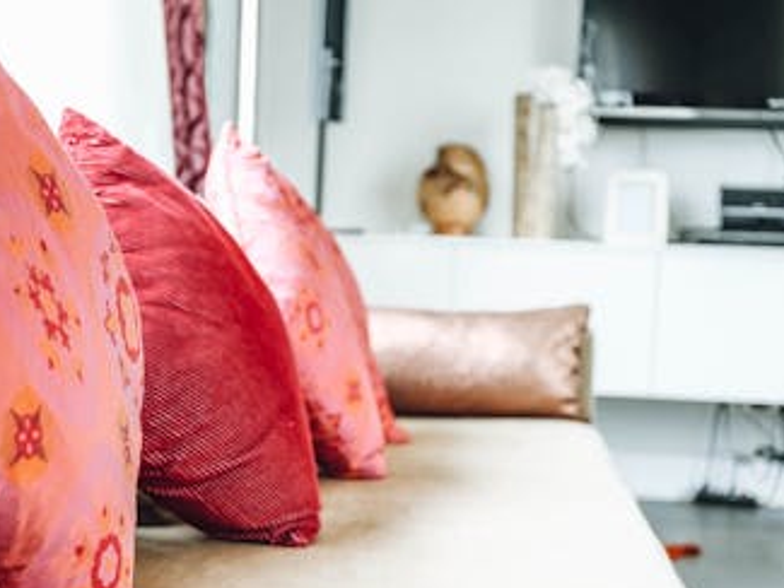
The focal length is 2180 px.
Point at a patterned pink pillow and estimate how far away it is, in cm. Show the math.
Location: (305, 304)
Edges: (227, 126), (377, 475)
Size in the image = √((377 − 227)² + (475 − 126)²) = 380 px
True size ≈ 51.1 cm
Depth = focal length × true size ÷ size in the image = 2180 × 51.1 ÷ 380 = 293.2 cm
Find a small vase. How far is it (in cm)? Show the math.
Location: (536, 169)
Edges: (529, 95), (536, 234)
Size in the image = √((536 − 529)² + (234 − 95)²) = 139 px
True size ≈ 29.9 cm
Depth = focal length × true size ÷ size in the image = 2180 × 29.9 ÷ 139 = 468.9 cm
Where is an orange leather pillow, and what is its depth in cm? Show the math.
Location: (483, 362)
Edges: (375, 353), (587, 367)
Size in the image = √((587 − 375)² + (367 − 353)²) = 212 px
True size ≈ 35.3 cm
Depth = focal length × true size ÷ size in the image = 2180 × 35.3 ÷ 212 = 363.0 cm
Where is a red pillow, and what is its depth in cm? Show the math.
Location: (206, 357)
Edges: (71, 112), (273, 541)
Size in the image = √((273 − 71)² + (541 − 112)²) = 474 px
True size ≈ 53.7 cm
Depth = focal length × true size ÷ size in the image = 2180 × 53.7 ÷ 474 = 247.0 cm
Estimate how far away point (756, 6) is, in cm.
459.2
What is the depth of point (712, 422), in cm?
483.8
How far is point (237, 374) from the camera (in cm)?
245.8
